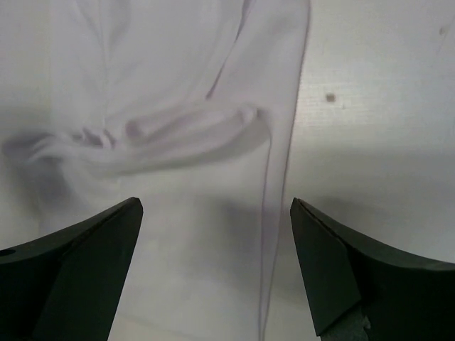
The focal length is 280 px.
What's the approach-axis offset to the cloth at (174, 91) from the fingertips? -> 117 millimetres.
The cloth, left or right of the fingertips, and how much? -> 39 millimetres left.
